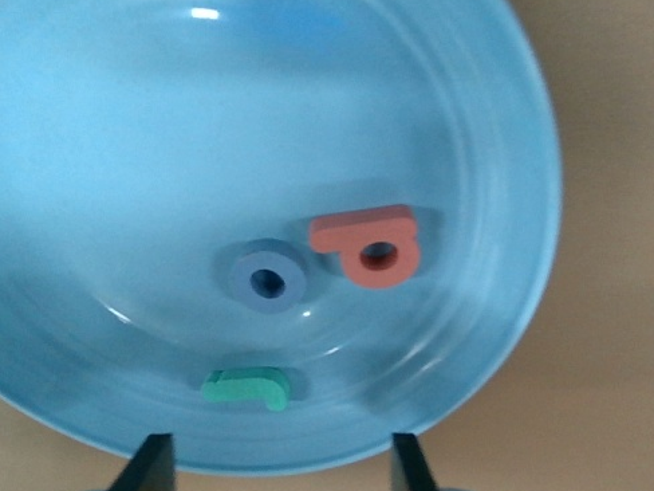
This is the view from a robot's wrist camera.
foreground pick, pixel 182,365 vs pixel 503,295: pixel 503,295
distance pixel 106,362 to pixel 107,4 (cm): 12.1
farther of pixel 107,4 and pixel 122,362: pixel 122,362
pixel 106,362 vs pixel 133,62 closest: pixel 133,62
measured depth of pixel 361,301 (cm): 17.3
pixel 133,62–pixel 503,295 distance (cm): 12.3
